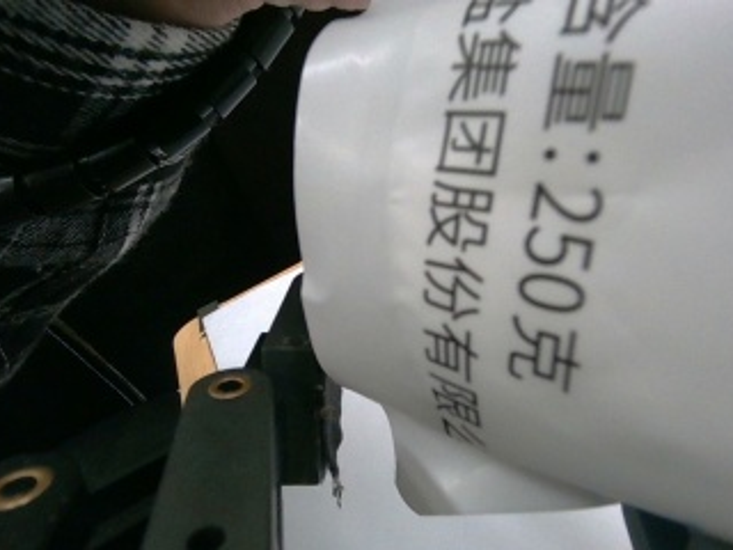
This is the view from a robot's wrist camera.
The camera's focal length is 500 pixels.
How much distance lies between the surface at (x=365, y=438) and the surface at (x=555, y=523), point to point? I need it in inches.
Approximately 3.9 in.

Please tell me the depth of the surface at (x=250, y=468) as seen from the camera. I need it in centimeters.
6.4 cm, roughly.

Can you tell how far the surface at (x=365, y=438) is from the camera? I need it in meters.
0.255 m.

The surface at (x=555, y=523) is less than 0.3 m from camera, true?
yes

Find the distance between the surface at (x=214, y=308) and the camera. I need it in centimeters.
Estimated at 44.7 cm.

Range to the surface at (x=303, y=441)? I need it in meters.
0.094 m from the camera.

